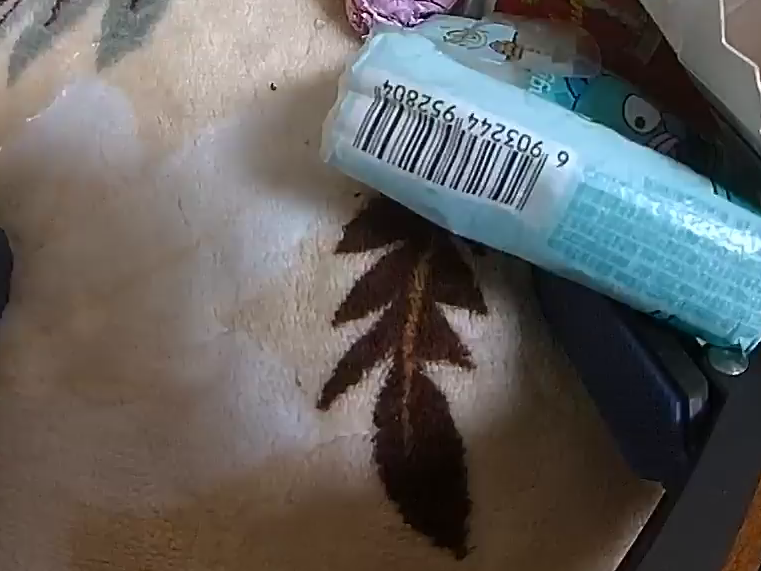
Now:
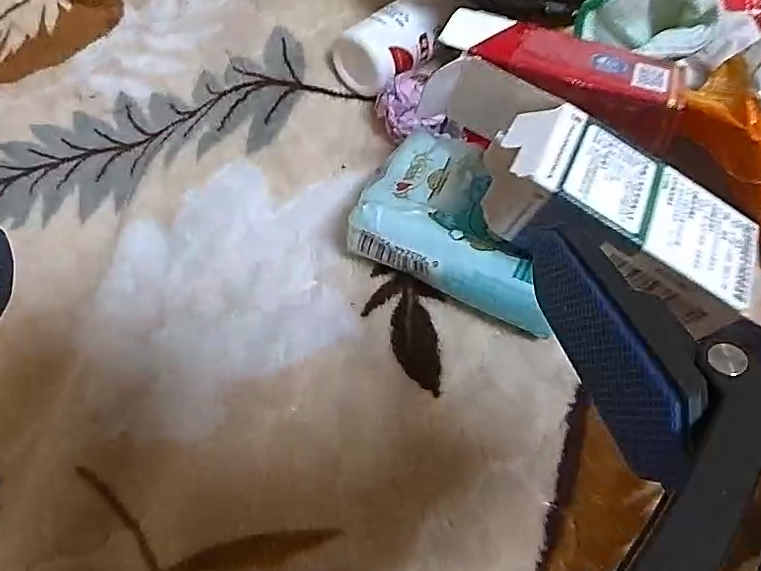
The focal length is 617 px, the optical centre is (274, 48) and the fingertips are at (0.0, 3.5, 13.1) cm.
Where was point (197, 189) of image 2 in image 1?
[12, 132]
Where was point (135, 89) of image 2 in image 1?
out of view
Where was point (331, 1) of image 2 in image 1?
out of view
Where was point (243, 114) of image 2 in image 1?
out of view
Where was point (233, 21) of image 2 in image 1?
out of view
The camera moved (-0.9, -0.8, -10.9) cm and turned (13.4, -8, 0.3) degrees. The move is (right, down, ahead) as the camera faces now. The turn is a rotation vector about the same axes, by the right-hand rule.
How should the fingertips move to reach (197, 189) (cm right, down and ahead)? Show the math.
Match in image 1: (12, 132)
Lens distortion: too large to triangulate
Depth ≈ 22.4 cm
Right of the camera = (x − centre x) × depth / focal length = (197 − 274) × 22.4 / 617 = -2.8 cm
Down from the camera = (y − centre y) × depth / focal length = (189 − 48) × 22.4 / 617 = 5.1 cm
From the fingertips = (right, down, depth) − fingertips = (-2.8, 5.1, 22.4) − (0.0, 3.5, 13.1) = (-2.8, 1.6, 9.3) cm
Between the fingers? no
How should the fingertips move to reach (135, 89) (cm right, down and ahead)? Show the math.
Match in image 1: out of view, so can't triangulate
Depth ≈ 28.2 cm
Right of the camera = (x − centre x) × depth / focal length = (135 − 274) × 28.2 / 617 = -6.4 cm
Down from the camera = (y − centre y) × depth / focal length = (89 − 48) × 28.2 / 617 = 1.9 cm
From the fingertips = (right, down, depth) − fingertips = (-6.4, 1.9, 28.2) − (0.0, 3.5, 13.1) = (-6.4, -1.6, 15.1) cm
Between the fingers? no
